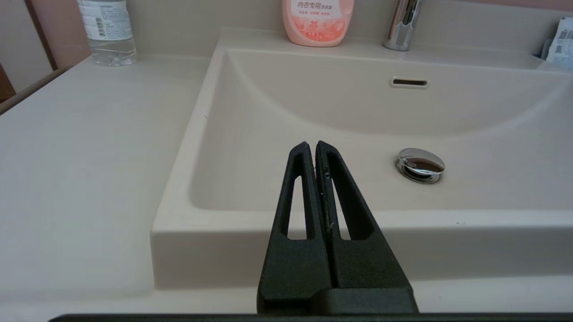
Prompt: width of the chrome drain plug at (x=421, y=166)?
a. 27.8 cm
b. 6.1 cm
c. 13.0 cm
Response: b

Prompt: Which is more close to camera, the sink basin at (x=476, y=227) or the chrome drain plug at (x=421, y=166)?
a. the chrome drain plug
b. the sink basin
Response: b

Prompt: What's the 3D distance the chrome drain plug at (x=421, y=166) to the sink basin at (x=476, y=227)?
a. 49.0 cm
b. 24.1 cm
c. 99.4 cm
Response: b

